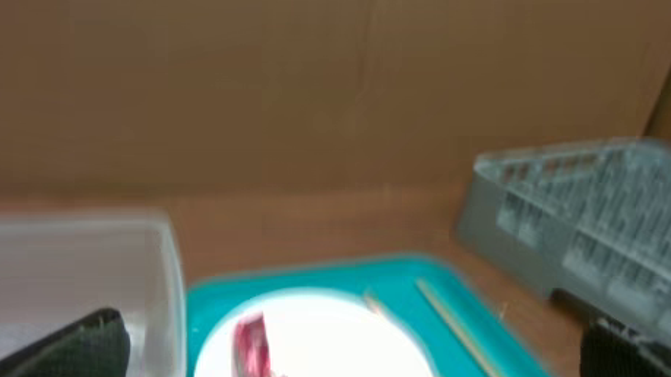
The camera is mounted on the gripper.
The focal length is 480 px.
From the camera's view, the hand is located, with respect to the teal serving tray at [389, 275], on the left.
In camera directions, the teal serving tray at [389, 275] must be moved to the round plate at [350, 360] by 4 cm to the left, 4 cm down and 13 cm back.
